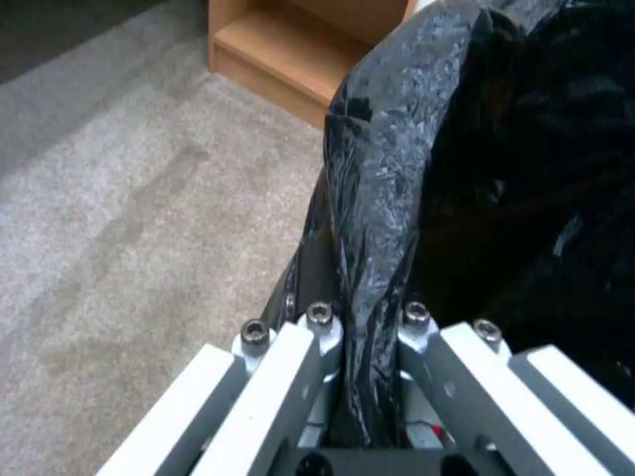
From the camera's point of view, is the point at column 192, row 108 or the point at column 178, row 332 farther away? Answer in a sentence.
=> That's the point at column 192, row 108.
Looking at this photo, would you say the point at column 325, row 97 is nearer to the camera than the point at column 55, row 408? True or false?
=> false
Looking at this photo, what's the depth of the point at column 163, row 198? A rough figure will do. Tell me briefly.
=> 20 in from the camera.
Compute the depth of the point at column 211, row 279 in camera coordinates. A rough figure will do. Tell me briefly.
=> Roughly 18 in.
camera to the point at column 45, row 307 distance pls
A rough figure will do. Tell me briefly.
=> Roughly 15 in.
